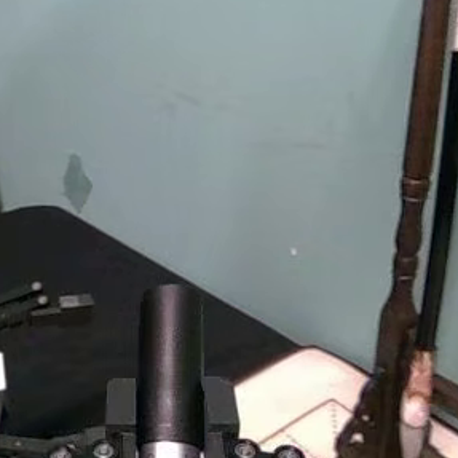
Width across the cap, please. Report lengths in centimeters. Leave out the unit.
1.6
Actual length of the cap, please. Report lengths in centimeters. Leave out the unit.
4.0
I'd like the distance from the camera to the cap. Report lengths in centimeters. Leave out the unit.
16.1
